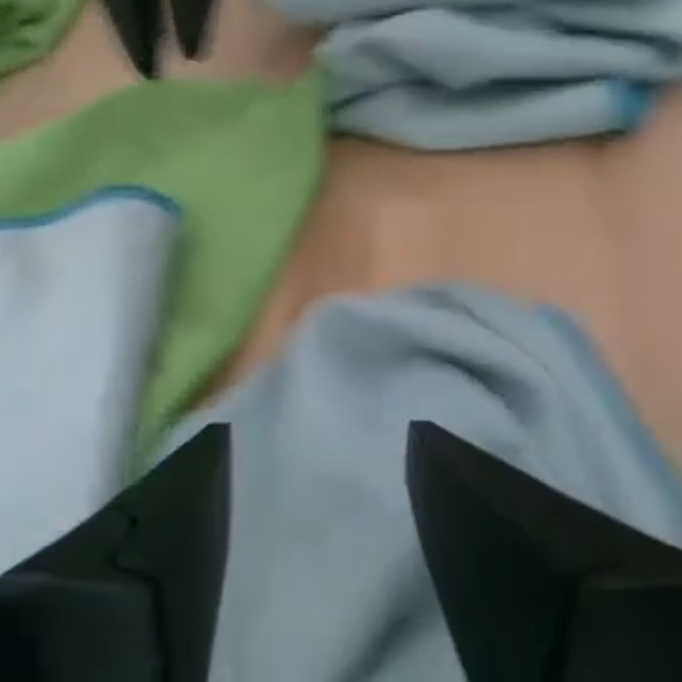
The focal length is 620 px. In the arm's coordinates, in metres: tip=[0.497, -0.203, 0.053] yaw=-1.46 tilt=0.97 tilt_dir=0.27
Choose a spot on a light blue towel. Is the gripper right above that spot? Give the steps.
Light blue towel: at (461, 74)
Going straight down, the gripper lands at: (346, 511)
Offset right in the image ≈ 0.050 m
Offset up in the image ≈ 0.140 m
Image right, in the arm's axes = (cos(yaw), sin(yaw)) = (cos(-1.46), sin(-1.46)) = (0.111, -0.994)
Image up, in the arm's axes = (-sin(yaw), cos(yaw)) = (0.994, 0.111)
Move = offset right × image right + offset up × image up = 0.050 × (0.111, -0.994) + 0.140 × (0.994, 0.111) = (0.145, -0.034) m
New position = tip + move = (0.497, -0.203) + (0.145, -0.034) = (0.642, -0.237) m
Distance to move = √(0.145² + (-0.034)²) = 0.149 m
Lined up (within 0.02 m)? 0.149 ≥ 0.02, so no
